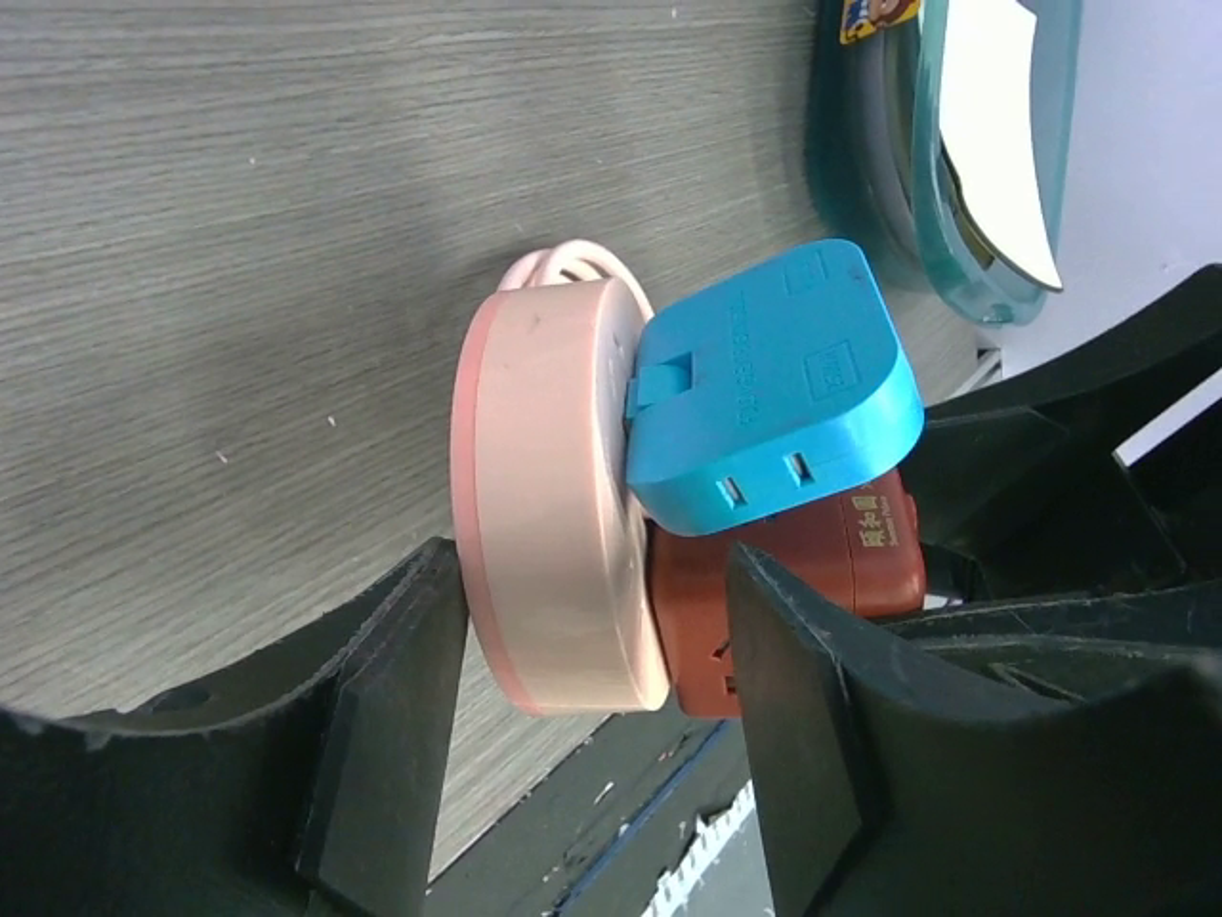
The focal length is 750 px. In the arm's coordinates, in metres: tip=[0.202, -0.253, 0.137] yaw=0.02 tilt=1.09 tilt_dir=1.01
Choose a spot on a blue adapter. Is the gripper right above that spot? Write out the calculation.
Blue adapter: at (774, 400)
Spot straight below the gripper: (596, 554)
Offset right in the picture ≈ 0.011 m
Offset up in the picture ≈ 0.030 m
Picture right, in the arm's axes = (cos(yaw), sin(yaw)) = (cos(0.02), sin(0.02)) = (1.000, 0.020)
Picture up, in the arm's axes = (-sin(yaw), cos(yaw)) = (-0.020, 1.000)
Move = offset right × picture right + offset up × picture up = 0.011 × (1.000, 0.020) + 0.030 × (-0.020, 1.000) = (0.010, 0.030) m
Goal = tip + move = (0.202, -0.253) + (0.010, 0.030) = (0.212, -0.223) m
Length of the move = √(0.010² + 0.030²) = 0.032 m
Lined up (within 0.02 m)? 0.032 ≥ 0.02, so no
